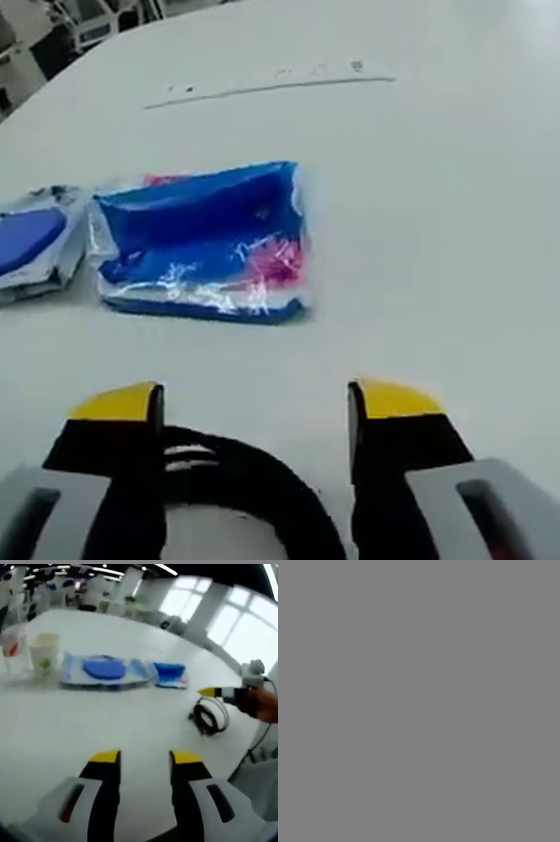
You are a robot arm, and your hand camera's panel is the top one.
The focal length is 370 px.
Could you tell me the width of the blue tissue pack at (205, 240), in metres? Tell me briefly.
0.079 m, roughly.

